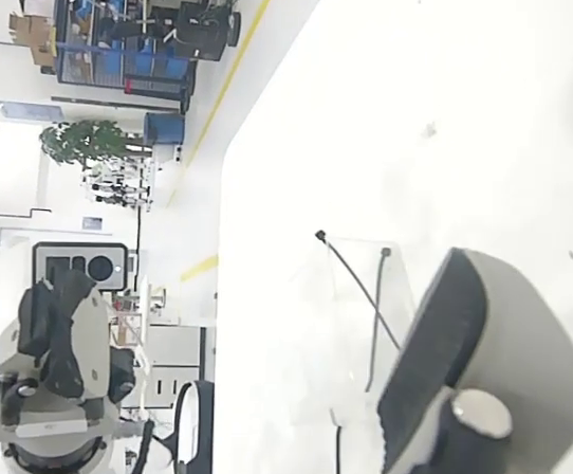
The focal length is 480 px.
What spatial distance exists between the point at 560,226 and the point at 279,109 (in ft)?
1.205

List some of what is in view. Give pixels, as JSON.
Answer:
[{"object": "black zip tie", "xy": [361, 286]}]

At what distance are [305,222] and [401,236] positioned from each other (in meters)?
0.147

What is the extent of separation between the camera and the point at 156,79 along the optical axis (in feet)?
17.877

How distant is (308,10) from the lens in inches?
94.03

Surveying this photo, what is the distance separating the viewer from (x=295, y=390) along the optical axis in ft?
1.343

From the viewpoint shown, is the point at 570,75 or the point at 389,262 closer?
the point at 570,75

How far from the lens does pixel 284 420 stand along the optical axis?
423mm

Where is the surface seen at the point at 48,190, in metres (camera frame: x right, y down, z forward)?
(-4.087, -0.785, 7.372)

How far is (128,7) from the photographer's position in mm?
4563

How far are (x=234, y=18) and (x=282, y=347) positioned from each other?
385.1 cm

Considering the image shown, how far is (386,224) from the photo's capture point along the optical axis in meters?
0.308

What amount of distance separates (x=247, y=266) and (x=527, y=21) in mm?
403

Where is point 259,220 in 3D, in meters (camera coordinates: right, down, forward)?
(-0.038, -0.018, 0.550)

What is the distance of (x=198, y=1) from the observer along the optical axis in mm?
4099

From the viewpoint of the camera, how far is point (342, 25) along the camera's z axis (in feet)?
1.302
